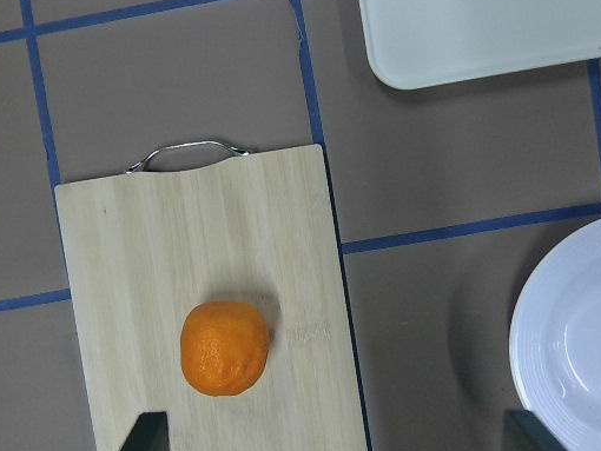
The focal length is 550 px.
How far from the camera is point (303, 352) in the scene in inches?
19.11

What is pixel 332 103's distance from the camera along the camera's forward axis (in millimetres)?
480

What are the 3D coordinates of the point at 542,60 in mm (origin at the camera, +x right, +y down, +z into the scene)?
(207, -141, 470)

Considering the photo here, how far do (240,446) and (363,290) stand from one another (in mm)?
180

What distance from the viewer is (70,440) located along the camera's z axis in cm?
50.3

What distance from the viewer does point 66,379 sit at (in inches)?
19.68

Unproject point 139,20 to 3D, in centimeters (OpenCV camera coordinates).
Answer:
(-14.3, -18.3, 48.3)

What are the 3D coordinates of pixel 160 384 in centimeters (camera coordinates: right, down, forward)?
(-12.6, 14.4, 49.1)

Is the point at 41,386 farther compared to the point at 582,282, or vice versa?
the point at 41,386

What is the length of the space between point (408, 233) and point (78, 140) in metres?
0.308

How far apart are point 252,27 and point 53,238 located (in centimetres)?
26.2

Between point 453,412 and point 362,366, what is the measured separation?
3.58 inches

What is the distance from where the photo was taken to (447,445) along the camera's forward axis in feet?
1.613

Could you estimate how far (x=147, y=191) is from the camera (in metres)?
0.483

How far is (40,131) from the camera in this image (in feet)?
1.609

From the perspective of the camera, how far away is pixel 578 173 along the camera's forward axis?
0.478m

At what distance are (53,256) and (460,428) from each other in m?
0.400

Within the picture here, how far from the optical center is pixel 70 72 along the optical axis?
487 mm

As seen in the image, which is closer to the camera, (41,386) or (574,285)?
(574,285)

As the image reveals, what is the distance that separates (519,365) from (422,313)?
0.088 metres
